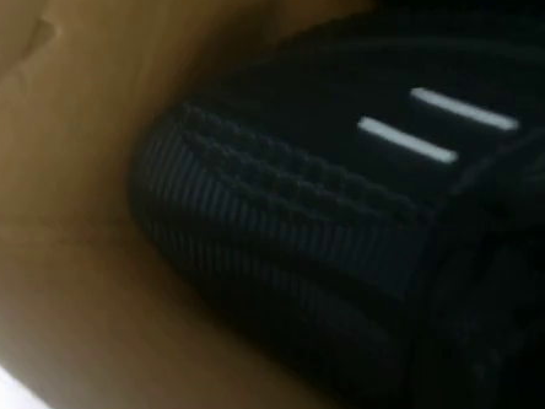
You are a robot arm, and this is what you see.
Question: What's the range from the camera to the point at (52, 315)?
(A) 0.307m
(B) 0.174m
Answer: B

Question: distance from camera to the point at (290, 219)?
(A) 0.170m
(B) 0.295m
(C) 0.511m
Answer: A

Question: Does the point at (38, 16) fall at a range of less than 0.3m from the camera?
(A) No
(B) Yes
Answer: B

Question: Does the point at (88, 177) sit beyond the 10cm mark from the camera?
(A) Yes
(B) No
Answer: A

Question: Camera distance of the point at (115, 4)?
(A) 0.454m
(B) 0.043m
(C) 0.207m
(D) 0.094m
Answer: C

